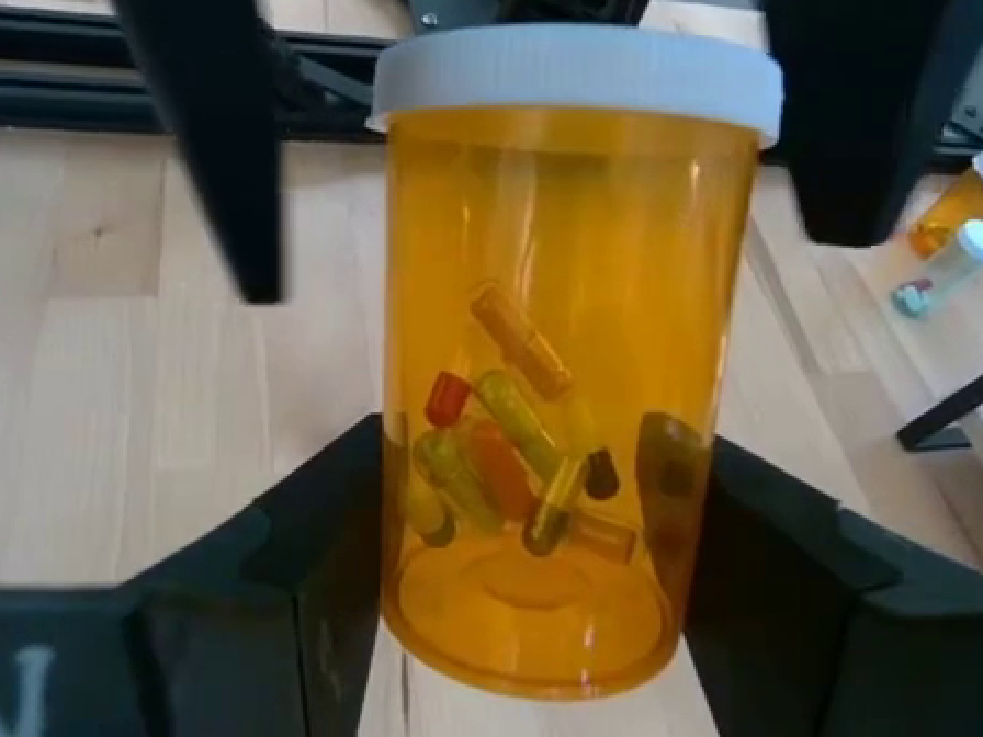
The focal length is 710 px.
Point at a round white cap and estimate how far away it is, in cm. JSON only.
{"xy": [597, 66], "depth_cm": 6.2}
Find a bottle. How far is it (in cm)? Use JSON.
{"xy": [979, 246], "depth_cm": 38.5}
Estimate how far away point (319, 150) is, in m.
0.41
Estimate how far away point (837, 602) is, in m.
0.06
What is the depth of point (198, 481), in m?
0.28
